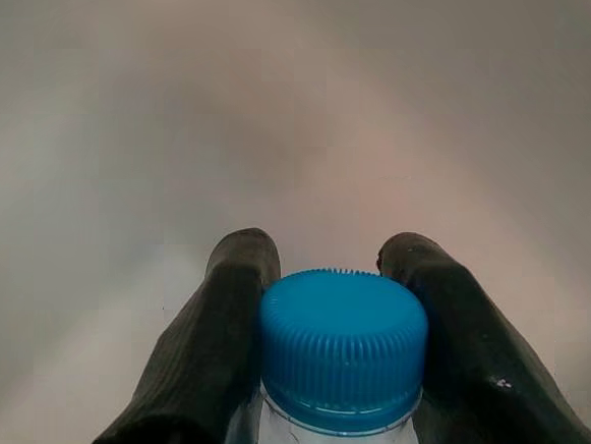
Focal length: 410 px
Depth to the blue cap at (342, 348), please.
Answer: 6.1 centimetres
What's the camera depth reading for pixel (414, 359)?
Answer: 6.4 centimetres
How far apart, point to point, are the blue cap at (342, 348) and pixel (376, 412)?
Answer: 1.2 centimetres
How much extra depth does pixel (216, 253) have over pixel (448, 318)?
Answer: 2.4 centimetres
